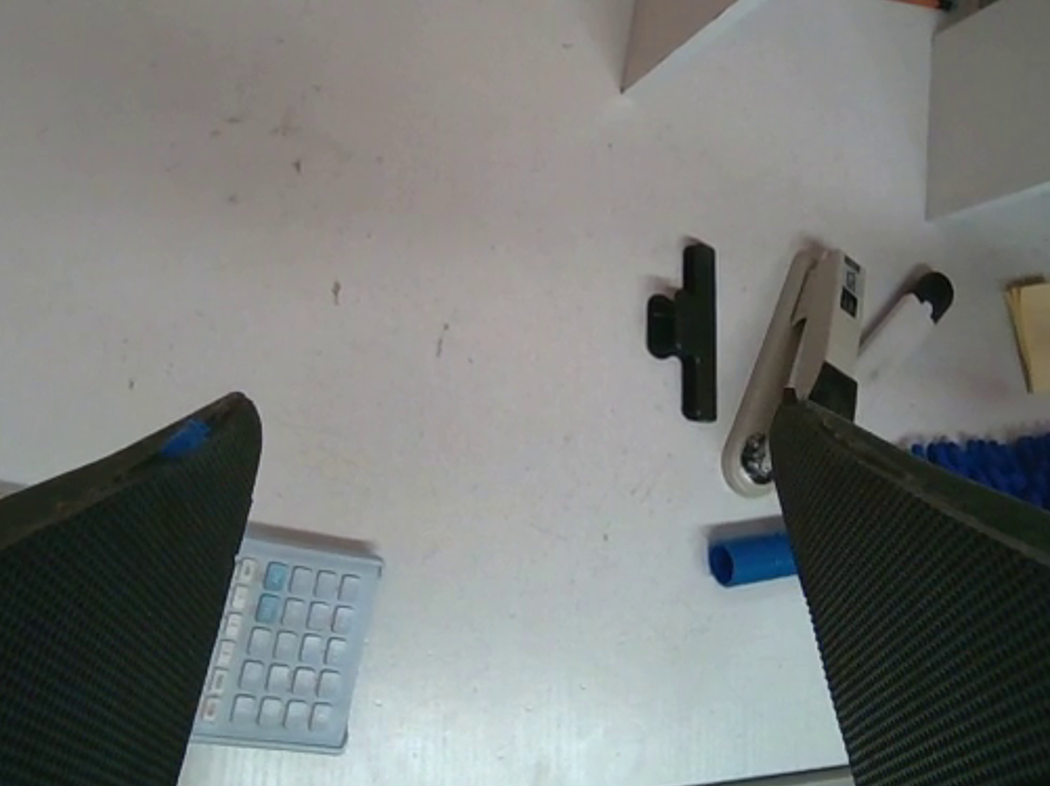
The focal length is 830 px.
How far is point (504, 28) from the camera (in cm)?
45.2
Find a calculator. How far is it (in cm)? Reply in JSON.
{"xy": [281, 671], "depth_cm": 34.0}
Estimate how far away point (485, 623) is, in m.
0.39
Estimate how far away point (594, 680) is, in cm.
40.7
